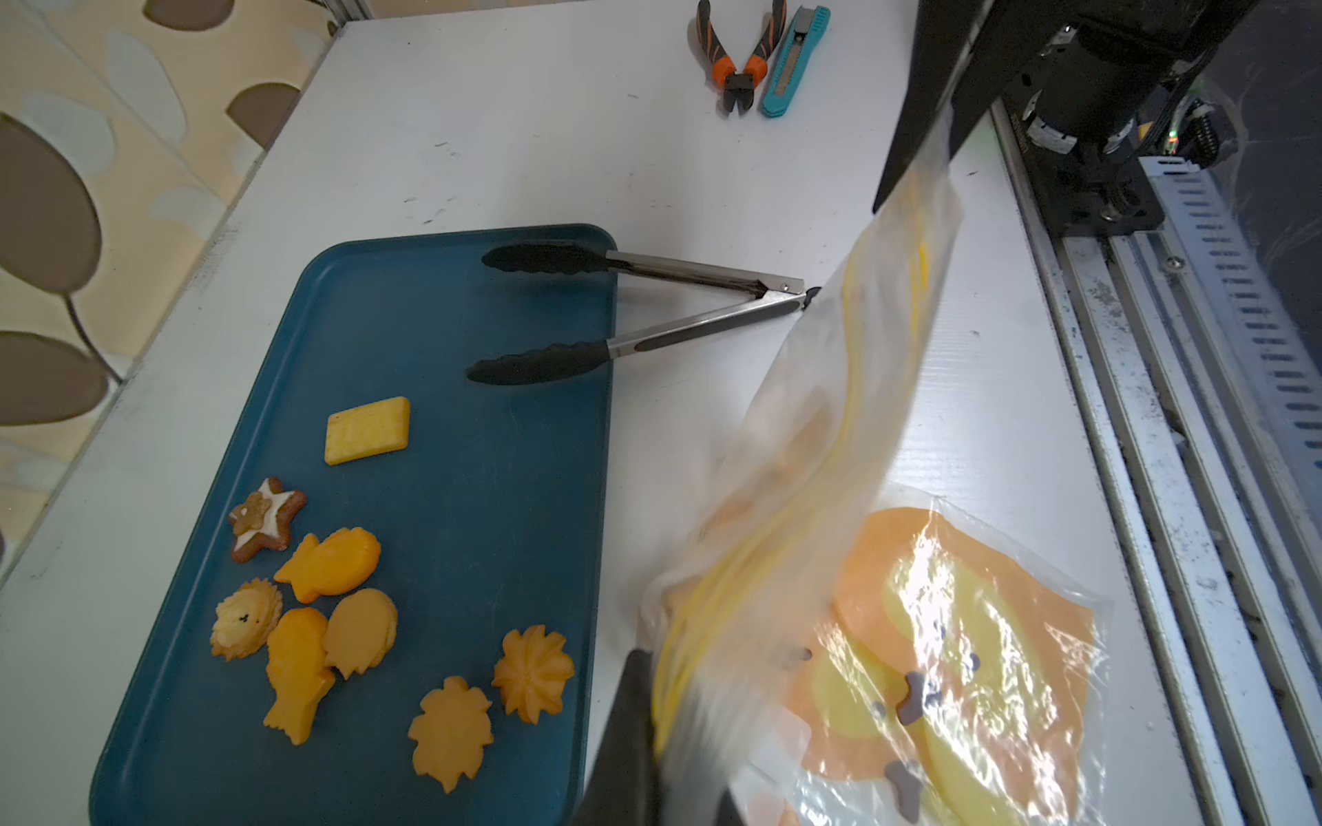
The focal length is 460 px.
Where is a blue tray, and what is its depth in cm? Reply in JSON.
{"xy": [479, 506], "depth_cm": 28.9}
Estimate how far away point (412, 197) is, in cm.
42.1
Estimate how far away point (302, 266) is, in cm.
40.2
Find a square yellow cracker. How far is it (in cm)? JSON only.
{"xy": [365, 431], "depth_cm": 30.8}
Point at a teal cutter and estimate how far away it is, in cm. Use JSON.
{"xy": [801, 32], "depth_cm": 43.1}
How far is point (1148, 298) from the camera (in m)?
0.301
